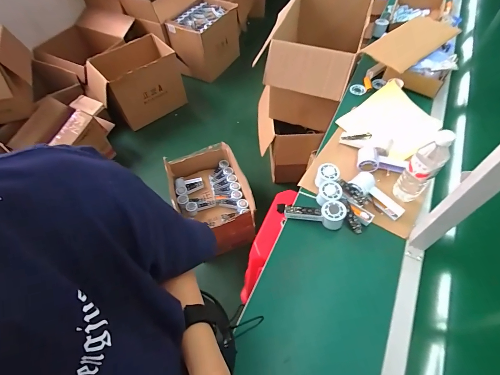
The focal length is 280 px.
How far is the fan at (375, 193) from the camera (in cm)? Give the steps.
Edge pixels: (356, 175), (402, 214)
Real size ≈ 16.2 cm
Size in the image = √((402 − 356)² + (214 − 175)²) = 60 px
Distance from the camera = focal length × real size ÷ size in the image = 280 × 16.2 ÷ 60 = 75.6 cm
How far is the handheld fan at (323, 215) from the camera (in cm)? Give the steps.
Edge pixels: (278, 211), (347, 211)
Real size ≈ 18.0 cm
Size in the image = 347 − 278 = 69 px
Distance from the camera = focal length × real size ÷ size in the image = 280 × 18.0 ÷ 69 = 73.0 cm
